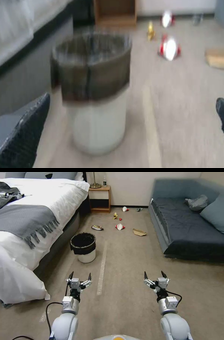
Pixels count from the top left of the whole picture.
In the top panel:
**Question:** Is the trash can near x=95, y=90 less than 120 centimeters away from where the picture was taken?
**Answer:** Yes

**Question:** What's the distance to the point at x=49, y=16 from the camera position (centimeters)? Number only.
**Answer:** 90.1

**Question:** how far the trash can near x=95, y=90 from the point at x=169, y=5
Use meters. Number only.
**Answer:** 1.667

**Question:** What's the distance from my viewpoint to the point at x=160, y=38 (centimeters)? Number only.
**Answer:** 150.1

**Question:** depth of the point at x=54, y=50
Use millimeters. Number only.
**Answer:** 551

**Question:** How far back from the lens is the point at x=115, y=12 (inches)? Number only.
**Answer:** 75.3

